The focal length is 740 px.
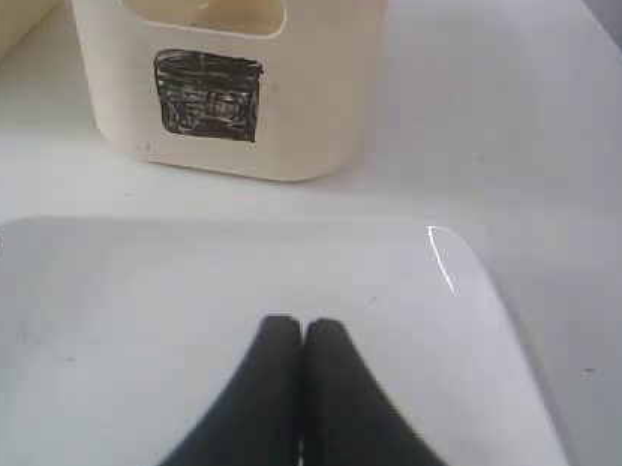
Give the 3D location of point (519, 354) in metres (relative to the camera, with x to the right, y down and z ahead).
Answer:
(0.088, 0.051, 0.320)

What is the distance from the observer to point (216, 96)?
387 millimetres

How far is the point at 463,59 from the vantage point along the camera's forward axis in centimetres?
55.9

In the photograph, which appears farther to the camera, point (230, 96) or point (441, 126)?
point (441, 126)

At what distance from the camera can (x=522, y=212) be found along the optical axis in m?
0.420

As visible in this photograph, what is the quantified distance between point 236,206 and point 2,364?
0.148m

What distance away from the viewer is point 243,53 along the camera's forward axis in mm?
362

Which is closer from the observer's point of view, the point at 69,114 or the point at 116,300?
the point at 116,300

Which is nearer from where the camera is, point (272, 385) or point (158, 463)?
point (272, 385)

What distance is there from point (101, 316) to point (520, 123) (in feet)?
0.986

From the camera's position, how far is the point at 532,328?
355 millimetres

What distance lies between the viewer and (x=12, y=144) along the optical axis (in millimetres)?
454

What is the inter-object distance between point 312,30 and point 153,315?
153mm

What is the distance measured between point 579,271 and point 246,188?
0.610 feet

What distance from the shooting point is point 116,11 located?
355 mm

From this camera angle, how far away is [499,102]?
0.513 meters

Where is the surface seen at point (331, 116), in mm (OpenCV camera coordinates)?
(11, -63, 396)

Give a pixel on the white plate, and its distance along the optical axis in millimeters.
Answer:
[95, 336], 333 millimeters
